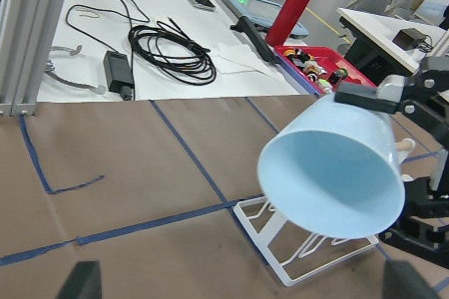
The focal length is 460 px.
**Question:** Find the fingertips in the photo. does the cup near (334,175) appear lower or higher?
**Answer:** higher

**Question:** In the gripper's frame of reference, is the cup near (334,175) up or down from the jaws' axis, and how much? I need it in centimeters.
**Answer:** down 2.4 centimeters

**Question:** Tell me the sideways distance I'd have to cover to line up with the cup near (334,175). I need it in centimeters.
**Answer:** right 8.4 centimeters

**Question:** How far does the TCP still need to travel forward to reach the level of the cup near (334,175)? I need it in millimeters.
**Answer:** approx. 208 millimeters

